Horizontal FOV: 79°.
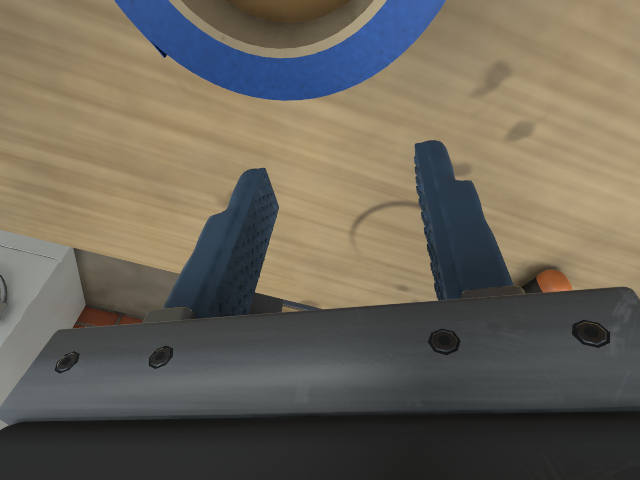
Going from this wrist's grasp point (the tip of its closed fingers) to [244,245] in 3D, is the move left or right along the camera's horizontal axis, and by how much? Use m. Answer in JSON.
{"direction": "left", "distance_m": 0.032}

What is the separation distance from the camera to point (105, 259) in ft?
6.207

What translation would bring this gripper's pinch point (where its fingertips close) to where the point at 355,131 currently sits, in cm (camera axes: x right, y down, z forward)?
(2.0, -6.1, 15.4)

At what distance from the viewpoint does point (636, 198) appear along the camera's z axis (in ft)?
1.097

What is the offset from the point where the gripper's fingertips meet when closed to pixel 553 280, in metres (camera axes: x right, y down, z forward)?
(0.226, 0.065, 0.236)

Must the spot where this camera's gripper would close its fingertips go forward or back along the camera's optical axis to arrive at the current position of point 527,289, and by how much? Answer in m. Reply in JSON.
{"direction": "forward", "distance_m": 0.258}

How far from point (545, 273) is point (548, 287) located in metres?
0.015

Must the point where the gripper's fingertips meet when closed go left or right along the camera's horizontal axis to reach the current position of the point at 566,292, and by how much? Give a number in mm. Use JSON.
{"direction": "right", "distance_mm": 32}

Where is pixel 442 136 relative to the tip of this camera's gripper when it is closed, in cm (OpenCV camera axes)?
(8.8, -5.7, 15.2)

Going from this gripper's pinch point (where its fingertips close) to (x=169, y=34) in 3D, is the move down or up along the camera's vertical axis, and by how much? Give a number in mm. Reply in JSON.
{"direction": "up", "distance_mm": 42}

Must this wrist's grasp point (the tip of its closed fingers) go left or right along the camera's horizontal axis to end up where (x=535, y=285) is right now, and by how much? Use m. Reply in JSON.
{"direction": "right", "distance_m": 0.215}

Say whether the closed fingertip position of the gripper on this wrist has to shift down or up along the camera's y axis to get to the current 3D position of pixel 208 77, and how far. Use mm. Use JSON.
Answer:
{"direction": "up", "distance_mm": 32}

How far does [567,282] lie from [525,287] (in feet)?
0.128

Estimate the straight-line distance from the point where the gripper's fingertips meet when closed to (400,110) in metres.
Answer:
0.165

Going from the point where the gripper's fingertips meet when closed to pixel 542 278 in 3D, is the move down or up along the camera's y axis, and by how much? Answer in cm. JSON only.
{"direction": "down", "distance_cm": 6.4}

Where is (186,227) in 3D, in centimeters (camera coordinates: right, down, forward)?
(-13.8, -1.3, 40.1)

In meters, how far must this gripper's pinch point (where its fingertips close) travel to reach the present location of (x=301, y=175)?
0.194

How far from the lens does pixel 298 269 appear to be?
0.438 metres

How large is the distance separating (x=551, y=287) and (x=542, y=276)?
0.014 m

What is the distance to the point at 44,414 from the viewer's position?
6.7 cm
